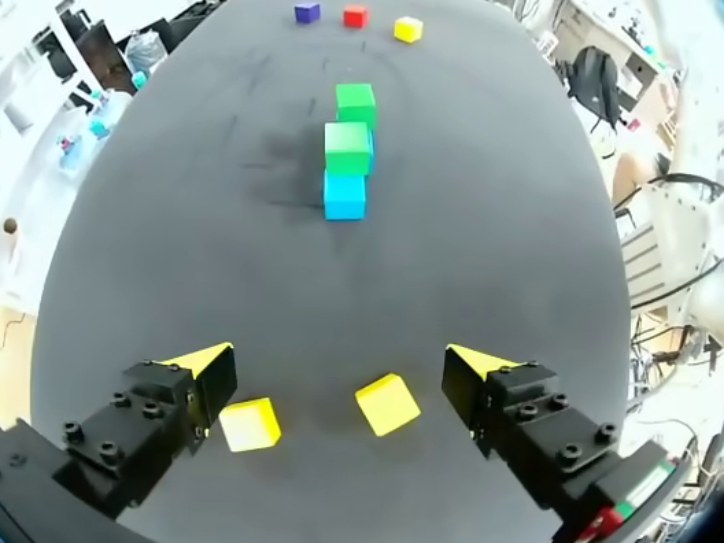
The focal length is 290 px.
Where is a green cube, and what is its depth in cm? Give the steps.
Position in the image: (347, 147)
Edges: (325, 148), (369, 148)
Size in the image = 369 - 325 = 44 px
True size ≈ 3.0 cm
Depth = focal length · true size / size in the image = 290 · 3.0 / 44 = 19.8 cm
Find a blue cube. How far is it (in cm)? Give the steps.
Position in the image: (342, 189)
Edges: (344, 176), (344, 220)
Size in the image = 220 - 176 = 44 px
True size ≈ 3.4 cm
Depth = focal length · true size / size in the image = 290 · 3.4 / 44 = 22.4 cm
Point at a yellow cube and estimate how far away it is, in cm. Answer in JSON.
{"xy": [387, 402], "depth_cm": 15.4}
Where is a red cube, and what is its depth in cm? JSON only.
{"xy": [354, 14], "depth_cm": 34.2}
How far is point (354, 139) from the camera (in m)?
0.191
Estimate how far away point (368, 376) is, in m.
0.188
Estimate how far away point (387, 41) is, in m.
0.345
